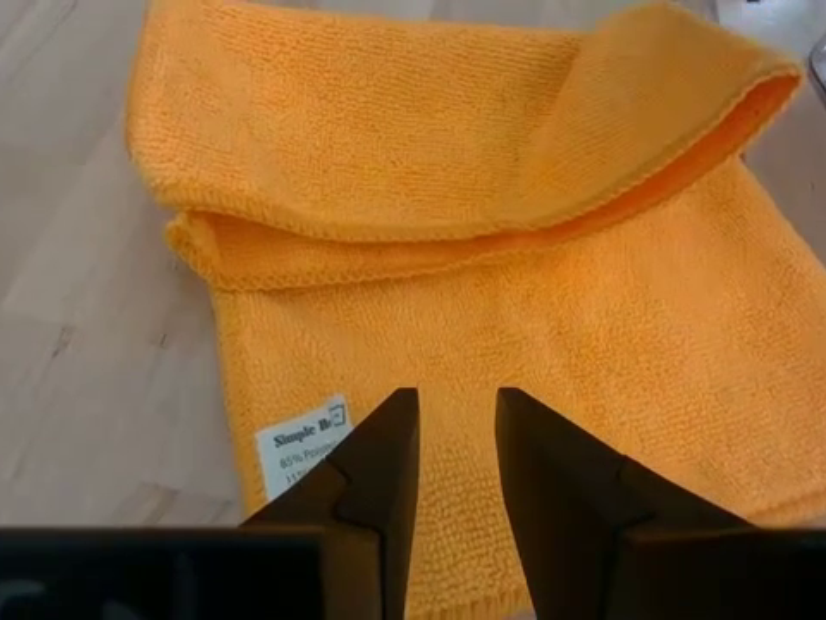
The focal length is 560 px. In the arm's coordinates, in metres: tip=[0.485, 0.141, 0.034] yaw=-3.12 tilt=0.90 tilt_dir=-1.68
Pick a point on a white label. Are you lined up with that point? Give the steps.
White label: at (296, 441)
Spot straight below the gripper: (431, 457)
Offset right in the picture ≈ -0.033 m
Offset up in the picture ≈ 0.003 m
Picture right, in the arm's axes = (cos(yaw), sin(yaw)) = (cos(-3.12), sin(-3.12)) = (-1.000, -0.022)
Picture up, in the arm's axes = (-sin(yaw), cos(yaw)) = (0.022, -1.000)
Move = offset right * picture right + offset up * picture up = -0.033 * (-1.000, -0.022) + 0.003 * (0.022, -1.000) = (0.033, -0.002) m
Goal = tip + move = (0.485, 0.141) + (0.033, -0.002) = (0.518, 0.139) m
Distance to move = sqrt(0.033^2 + (-0.002)^2) = 0.033 m
Lined up (within 0.02 m)? 0.033 >= 0.02, so no
